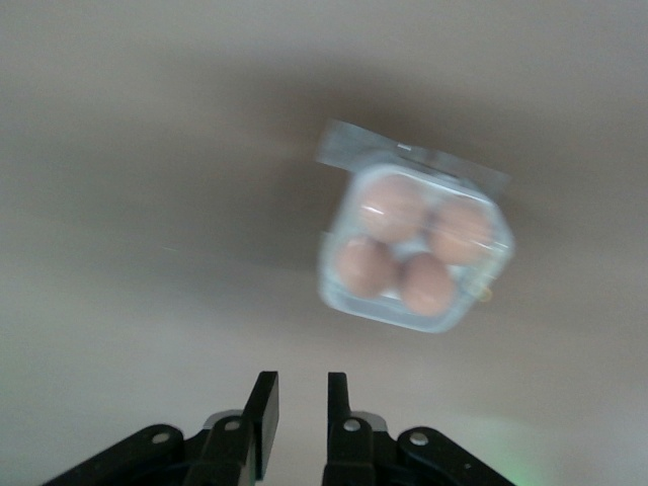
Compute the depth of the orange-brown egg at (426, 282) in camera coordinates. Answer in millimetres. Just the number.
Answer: 277
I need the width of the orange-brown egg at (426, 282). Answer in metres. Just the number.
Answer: 0.039
